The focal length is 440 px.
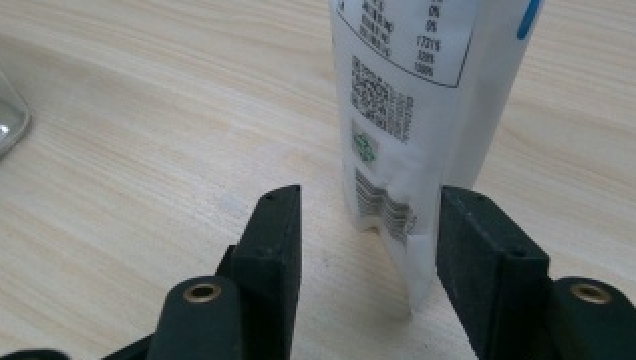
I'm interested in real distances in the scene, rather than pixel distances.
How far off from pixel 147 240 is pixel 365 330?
9.1 cm

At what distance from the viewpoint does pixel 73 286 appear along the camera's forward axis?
0.162 meters

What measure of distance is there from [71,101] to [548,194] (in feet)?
0.760

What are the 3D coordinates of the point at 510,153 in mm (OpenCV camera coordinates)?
(87, -12, 195)

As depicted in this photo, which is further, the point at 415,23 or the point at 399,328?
the point at 399,328

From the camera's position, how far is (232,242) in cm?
17.1

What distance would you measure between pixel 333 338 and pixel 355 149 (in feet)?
0.214

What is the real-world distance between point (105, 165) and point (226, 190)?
5.8 centimetres

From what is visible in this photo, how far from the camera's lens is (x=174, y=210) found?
0.182 m

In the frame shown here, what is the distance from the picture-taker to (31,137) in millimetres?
212

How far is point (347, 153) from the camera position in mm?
137

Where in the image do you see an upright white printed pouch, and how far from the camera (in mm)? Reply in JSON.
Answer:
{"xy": [431, 83], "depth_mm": 90}

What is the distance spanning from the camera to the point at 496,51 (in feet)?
0.282

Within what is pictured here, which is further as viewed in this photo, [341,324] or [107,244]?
[107,244]

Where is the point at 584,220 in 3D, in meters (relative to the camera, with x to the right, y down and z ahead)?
(0.108, 0.016, 0.172)

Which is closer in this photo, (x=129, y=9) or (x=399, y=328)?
(x=399, y=328)

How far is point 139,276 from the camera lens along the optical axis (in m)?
0.164

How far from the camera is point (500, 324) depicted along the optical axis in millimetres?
73
